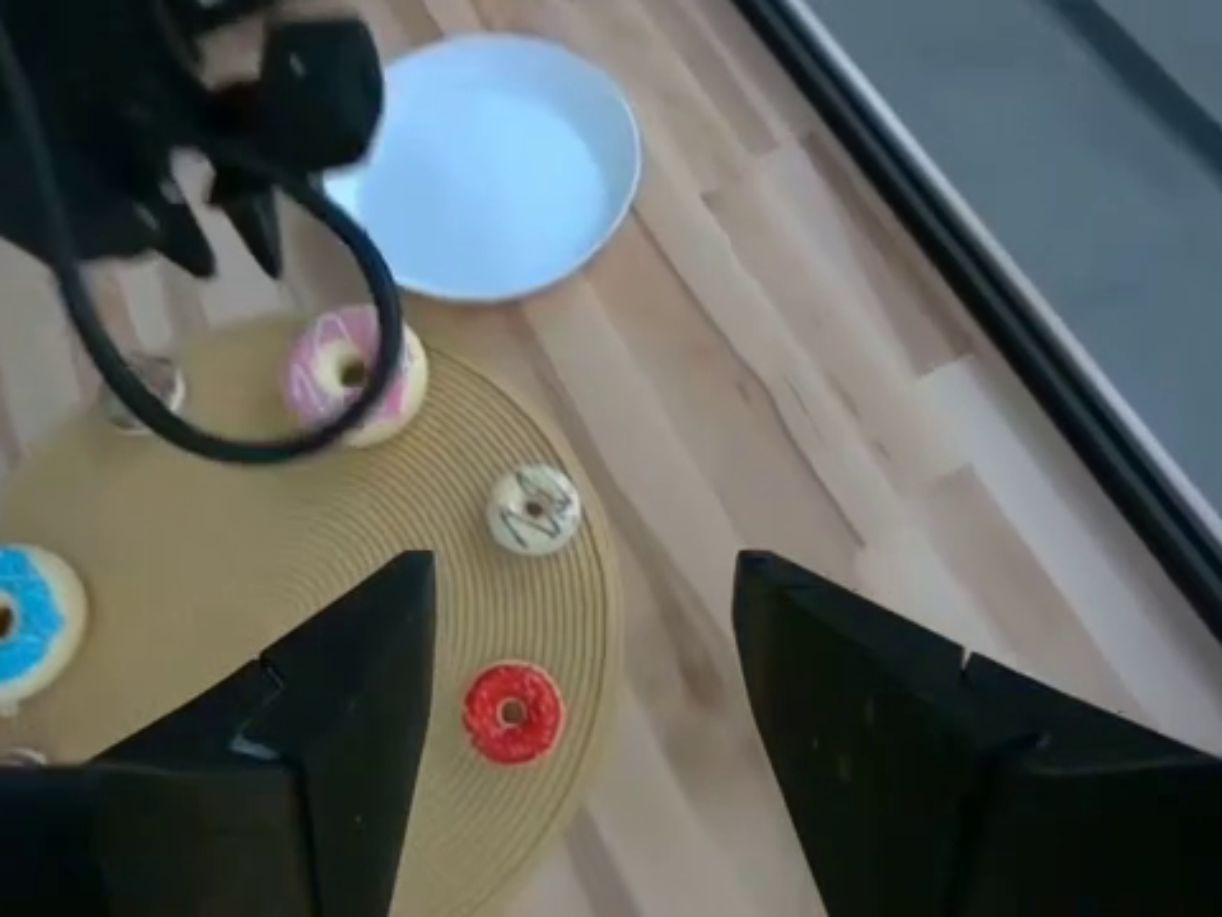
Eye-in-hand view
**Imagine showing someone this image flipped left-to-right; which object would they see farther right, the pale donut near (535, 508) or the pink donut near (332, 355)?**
the pink donut

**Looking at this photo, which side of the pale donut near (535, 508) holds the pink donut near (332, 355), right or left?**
left

